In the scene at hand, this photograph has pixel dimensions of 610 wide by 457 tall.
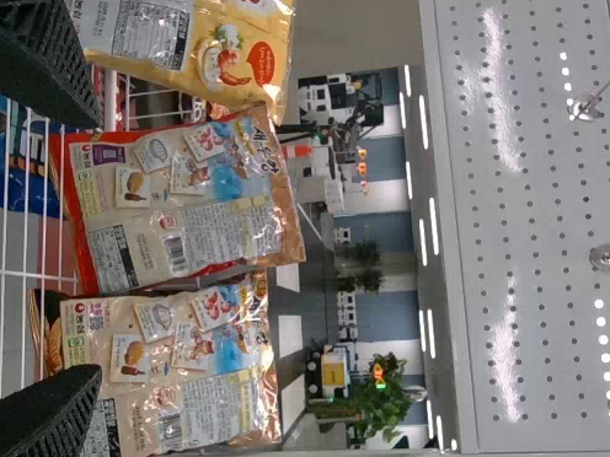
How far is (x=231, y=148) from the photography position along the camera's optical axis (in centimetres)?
47.3

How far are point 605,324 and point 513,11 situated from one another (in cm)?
31.6

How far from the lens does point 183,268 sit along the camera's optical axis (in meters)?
0.452

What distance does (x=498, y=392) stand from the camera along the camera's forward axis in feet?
1.425

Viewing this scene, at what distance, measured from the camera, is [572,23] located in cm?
48.4

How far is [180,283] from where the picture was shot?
1.487 ft

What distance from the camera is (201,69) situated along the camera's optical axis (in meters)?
0.480

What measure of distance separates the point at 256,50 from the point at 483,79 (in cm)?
23.1

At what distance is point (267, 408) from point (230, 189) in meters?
0.214

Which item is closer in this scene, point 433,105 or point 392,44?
point 433,105

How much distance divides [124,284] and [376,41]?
2.065 metres

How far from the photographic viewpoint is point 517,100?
480mm

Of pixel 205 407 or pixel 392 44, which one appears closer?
pixel 205 407

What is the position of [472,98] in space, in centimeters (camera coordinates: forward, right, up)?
(48.6, 16.5, 12.8)

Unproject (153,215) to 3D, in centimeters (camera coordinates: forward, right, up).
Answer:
(44.5, -14.0, 1.2)

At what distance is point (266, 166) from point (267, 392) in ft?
0.724

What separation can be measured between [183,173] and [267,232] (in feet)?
0.317

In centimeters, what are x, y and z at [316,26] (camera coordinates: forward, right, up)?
(215.8, 5.0, 89.2)

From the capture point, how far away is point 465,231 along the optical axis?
46.4 cm

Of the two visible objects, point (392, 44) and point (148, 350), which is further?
point (392, 44)

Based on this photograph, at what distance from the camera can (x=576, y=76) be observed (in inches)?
18.66
